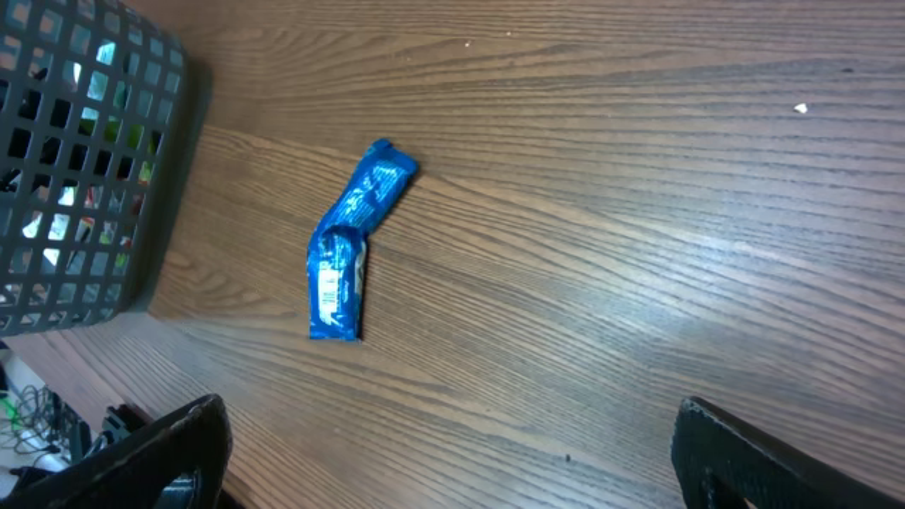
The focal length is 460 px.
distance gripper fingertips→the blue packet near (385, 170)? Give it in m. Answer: That's about 0.317 m.
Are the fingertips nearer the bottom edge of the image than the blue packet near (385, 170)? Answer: Yes.
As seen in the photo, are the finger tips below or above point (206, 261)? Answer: In the photo, the finger tips are below point (206, 261).
